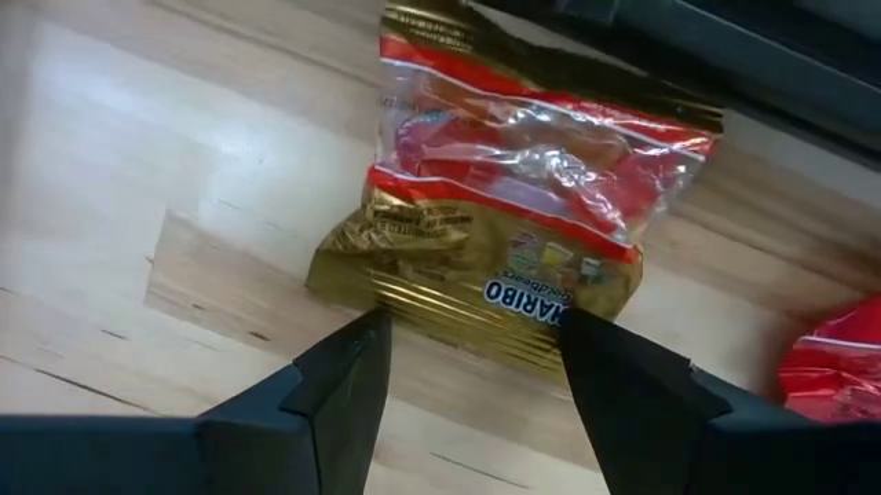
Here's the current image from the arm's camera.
Find a candy bag and give the pixel. If something is missing from the image, reply "NOT_FOUND".
516,193
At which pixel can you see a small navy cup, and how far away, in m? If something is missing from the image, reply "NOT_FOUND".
NOT_FOUND
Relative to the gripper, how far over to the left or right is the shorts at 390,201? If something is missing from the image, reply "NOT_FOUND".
NOT_FOUND
